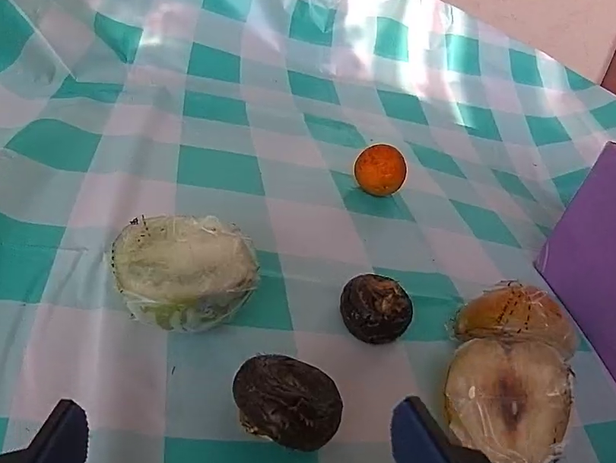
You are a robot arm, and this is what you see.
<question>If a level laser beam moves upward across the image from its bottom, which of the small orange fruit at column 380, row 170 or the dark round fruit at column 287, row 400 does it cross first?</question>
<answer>the dark round fruit</answer>
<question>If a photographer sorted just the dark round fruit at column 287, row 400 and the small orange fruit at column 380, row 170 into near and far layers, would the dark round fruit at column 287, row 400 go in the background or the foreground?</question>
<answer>the foreground</answer>
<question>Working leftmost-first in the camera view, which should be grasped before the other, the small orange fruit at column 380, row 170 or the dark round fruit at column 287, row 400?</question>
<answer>the dark round fruit</answer>
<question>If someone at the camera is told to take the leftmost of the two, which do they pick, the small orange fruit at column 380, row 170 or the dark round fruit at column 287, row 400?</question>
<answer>the dark round fruit</answer>
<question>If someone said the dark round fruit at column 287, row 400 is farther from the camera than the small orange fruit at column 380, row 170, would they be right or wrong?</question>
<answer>wrong</answer>
